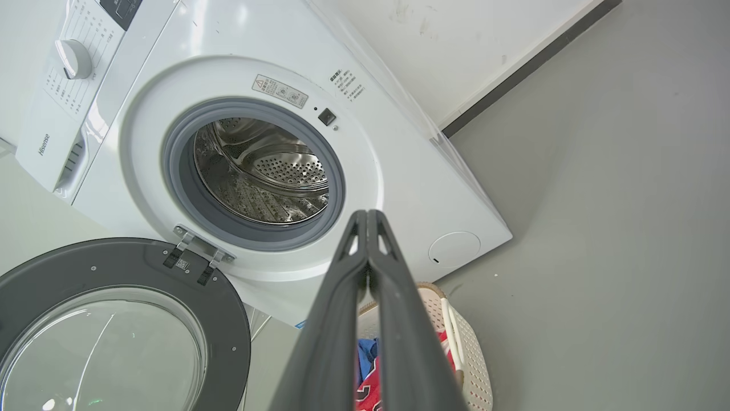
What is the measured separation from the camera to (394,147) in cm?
47.5

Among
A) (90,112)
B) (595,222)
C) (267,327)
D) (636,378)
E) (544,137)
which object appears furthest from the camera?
(267,327)

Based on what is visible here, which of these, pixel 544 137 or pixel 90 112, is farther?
pixel 544 137

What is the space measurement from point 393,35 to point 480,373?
0.93 meters

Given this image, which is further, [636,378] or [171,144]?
[171,144]

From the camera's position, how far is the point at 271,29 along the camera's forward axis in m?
0.37

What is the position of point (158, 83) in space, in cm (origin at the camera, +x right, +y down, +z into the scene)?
(-31.1, -18.0, 42.3)

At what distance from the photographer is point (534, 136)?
2.571ft

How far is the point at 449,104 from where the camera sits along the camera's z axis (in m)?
1.02

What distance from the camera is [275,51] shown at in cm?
39.0

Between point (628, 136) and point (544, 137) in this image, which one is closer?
point (628, 136)

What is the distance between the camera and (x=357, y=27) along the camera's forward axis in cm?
87.8

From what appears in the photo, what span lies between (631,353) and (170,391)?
76.9cm

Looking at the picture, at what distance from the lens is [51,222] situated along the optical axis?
1003mm

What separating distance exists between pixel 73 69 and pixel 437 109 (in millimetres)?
960

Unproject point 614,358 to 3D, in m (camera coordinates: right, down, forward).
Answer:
(0.372, 0.232, 0.397)

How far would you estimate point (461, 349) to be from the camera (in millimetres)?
417

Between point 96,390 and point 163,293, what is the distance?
17.8 centimetres

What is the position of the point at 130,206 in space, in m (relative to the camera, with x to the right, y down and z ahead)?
(-0.460, 0.010, 0.550)

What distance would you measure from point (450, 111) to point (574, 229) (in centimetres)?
63.0

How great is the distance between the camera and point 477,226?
58.4cm

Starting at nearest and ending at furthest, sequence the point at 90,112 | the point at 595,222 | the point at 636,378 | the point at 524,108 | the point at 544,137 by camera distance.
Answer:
the point at 636,378
the point at 90,112
the point at 595,222
the point at 544,137
the point at 524,108

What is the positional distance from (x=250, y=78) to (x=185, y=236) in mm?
383
